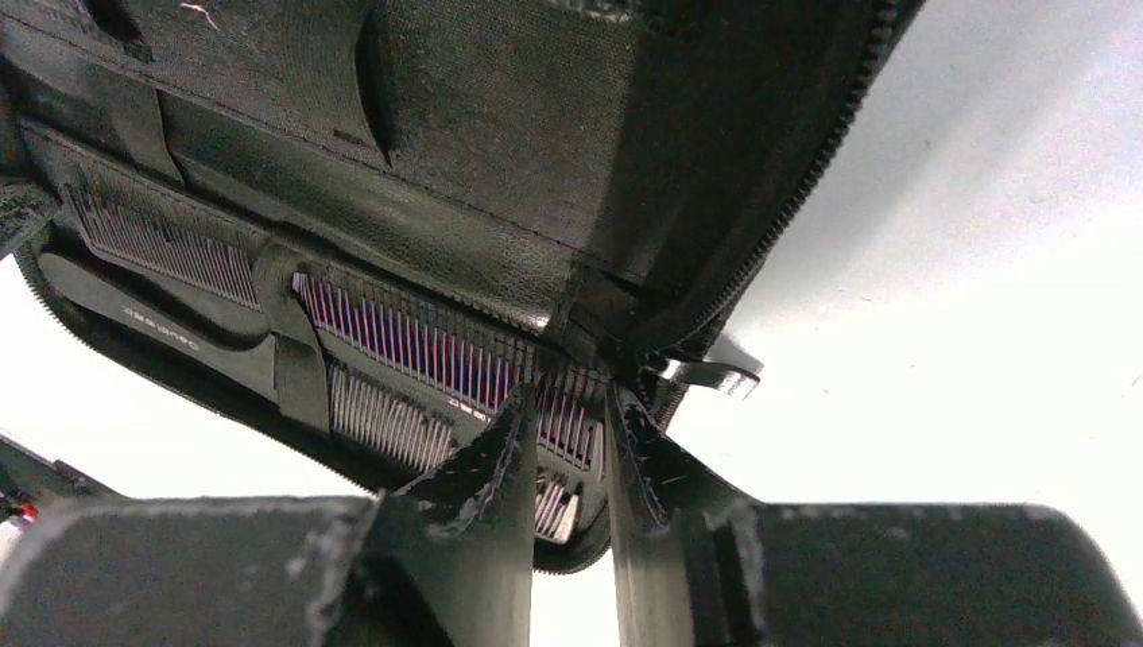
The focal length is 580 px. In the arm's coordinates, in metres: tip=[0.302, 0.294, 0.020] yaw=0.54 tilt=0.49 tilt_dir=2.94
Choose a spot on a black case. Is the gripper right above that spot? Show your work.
Black case: pixel (375, 209)
Where the gripper would land: (574, 392)
Offset right in the image ≈ -0.050 m
Offset up in the image ≈ 0.044 m
Image right, in the arm's axes = (cos(yaw), sin(yaw)) = (cos(0.54), sin(0.54)) = (0.858, 0.514)
Image up, in the arm's axes = (-sin(yaw), cos(yaw)) = (-0.514, 0.858)
Move = offset right × image right + offset up × image up = -0.050 × (0.858, 0.514) + 0.044 × (-0.514, 0.858) = (-0.066, 0.012) m
New position = tip + move = (0.302, 0.294) + (-0.066, 0.012) = (0.236, 0.306) m
Distance to move = √((-0.066)² + 0.012²) = 0.067 m
Lined up (within 0.02 m)? 0.067 ≥ 0.02, so no
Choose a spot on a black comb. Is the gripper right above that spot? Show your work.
Black comb: pixel (132, 235)
Where the gripper would land: (574, 392)
Offset right in the image ≈ -0.144 m
Offset up in the image ≈ 0.024 m
Image right, in the arm's axes = (cos(yaw), sin(yaw)) = (cos(0.54), sin(0.54)) = (0.858, 0.514)
Image up, in the arm's axes = (-sin(yaw), cos(yaw)) = (-0.514, 0.858)
Move = offset right × image right + offset up × image up = -0.144 × (0.858, 0.514) + 0.024 × (-0.514, 0.858) = (-0.136, -0.053) m
New position = tip + move = (0.302, 0.294) + (-0.136, -0.053) = (0.166, 0.241) m
Distance to move = √((-0.136)² + (-0.053)²) = 0.146 m
Lined up (within 0.02 m)? 0.146 ≥ 0.02, so no
